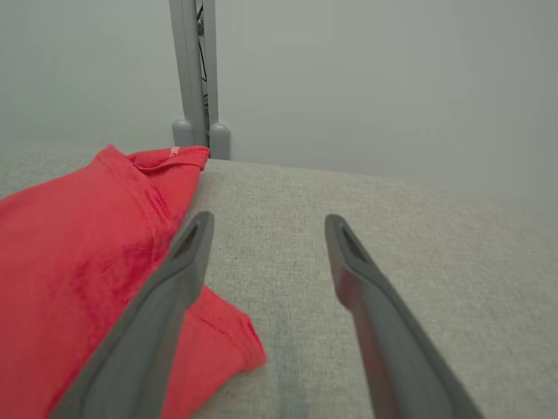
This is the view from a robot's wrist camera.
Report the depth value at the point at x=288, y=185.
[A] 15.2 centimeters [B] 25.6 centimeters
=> B
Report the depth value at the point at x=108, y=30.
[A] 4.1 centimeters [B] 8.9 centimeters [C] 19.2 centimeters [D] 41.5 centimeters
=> D
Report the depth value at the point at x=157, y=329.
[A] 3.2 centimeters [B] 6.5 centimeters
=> B
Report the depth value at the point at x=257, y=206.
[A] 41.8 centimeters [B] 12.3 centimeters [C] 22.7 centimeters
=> C
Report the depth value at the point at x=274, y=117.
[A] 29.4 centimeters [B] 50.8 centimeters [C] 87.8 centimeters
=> B
